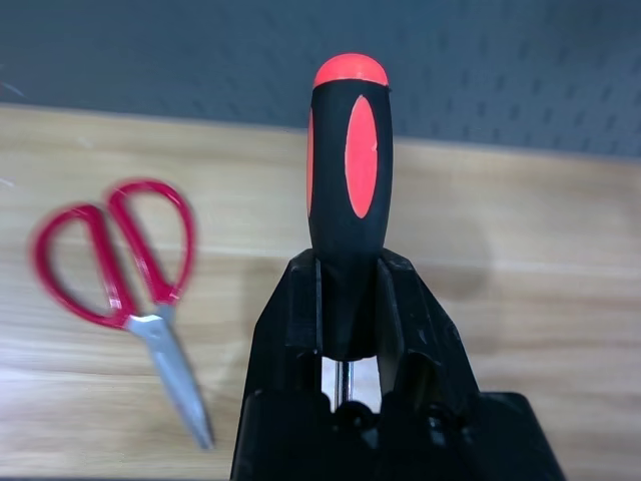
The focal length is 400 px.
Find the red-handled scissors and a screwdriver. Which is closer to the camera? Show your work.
Red-handled scissors: at (151, 270), depth: about 23.3 cm
Screwdriver: at (351, 169), depth: about 11.3 cm
Compare the depths: 11.3 < 23.3
Closer to the camera: screwdriver
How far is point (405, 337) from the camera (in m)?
0.09
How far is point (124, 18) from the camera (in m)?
0.21
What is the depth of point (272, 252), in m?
0.25
